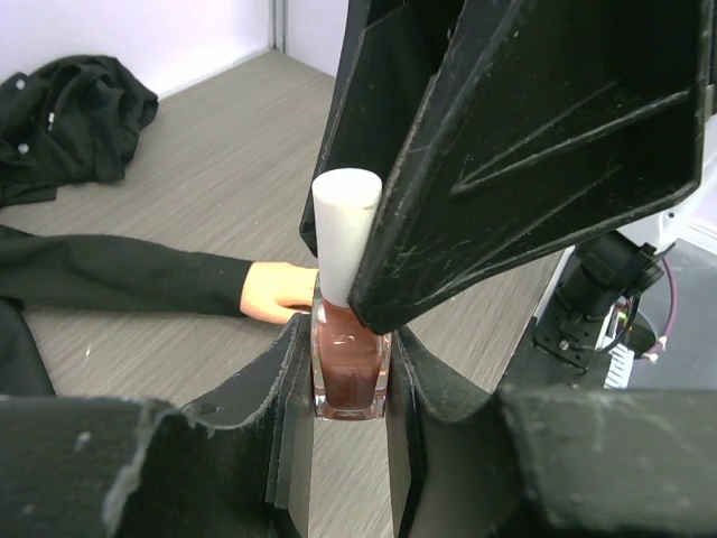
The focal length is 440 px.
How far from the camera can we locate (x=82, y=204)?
0.577 meters

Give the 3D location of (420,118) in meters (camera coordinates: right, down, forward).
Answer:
(0.012, -0.030, 0.086)

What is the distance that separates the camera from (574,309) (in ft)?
1.817

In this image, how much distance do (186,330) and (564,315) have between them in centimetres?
45.4

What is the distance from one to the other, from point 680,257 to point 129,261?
766mm

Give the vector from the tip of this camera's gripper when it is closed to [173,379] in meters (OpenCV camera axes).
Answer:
(-0.186, 0.092, 0.295)

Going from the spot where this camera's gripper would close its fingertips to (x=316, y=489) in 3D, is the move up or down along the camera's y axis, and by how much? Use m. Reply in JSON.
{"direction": "down", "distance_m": 0.180}

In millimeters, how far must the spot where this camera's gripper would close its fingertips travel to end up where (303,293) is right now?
344

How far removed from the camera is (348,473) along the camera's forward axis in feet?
1.342

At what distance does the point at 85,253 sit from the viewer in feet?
1.518

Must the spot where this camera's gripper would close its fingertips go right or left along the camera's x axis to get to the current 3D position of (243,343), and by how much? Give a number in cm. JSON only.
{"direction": "left", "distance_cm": 12.3}

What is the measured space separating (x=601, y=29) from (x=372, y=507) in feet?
1.331

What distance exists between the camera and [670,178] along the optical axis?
9.5cm

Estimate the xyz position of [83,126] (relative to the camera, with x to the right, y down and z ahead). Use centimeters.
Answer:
(-36.6, -19.3, 57.7)

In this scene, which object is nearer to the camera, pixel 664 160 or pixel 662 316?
pixel 664 160

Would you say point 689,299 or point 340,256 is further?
point 689,299

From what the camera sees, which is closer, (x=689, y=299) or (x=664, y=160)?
(x=664, y=160)

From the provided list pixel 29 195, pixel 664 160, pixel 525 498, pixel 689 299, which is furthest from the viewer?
pixel 689 299

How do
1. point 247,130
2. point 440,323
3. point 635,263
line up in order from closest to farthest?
1. point 635,263
2. point 440,323
3. point 247,130

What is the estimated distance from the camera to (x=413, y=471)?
0.080 meters

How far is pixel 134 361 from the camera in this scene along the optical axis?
1.481ft

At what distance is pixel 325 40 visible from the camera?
893 mm

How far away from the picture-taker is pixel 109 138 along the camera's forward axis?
58.0 centimetres

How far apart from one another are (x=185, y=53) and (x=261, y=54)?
0.560 ft

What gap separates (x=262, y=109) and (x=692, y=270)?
2.433 ft

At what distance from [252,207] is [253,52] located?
0.488 m

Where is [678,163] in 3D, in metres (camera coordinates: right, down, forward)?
(0.067, -0.023, 0.092)
